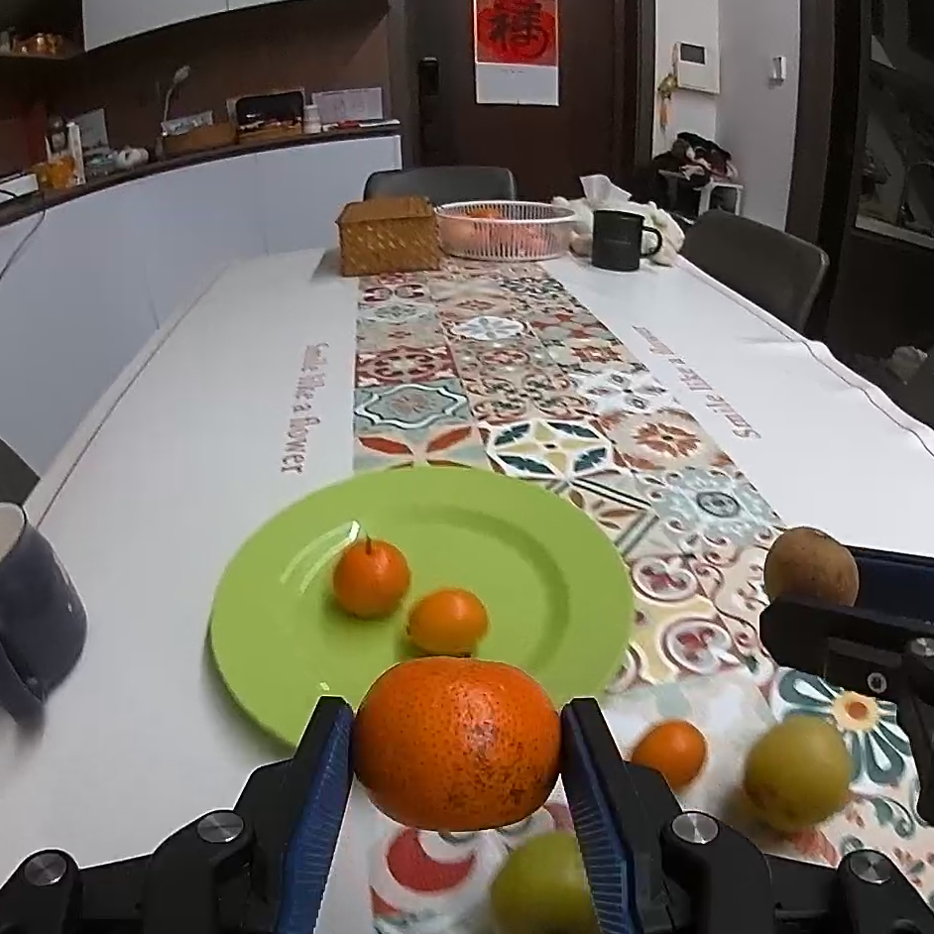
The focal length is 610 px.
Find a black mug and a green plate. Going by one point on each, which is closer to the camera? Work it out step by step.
Black mug: at (614, 249), depth ≈ 87.7 cm
Green plate: at (542, 567), depth ≈ 34.0 cm
Depths: 34.0 < 87.7
Closer: green plate
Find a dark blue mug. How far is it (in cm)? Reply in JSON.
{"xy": [14, 626], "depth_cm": 24.9}
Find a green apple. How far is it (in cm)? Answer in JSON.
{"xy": [542, 907], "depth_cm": 16.8}
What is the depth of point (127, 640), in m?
0.32
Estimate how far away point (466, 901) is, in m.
0.21
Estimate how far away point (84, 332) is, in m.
1.29
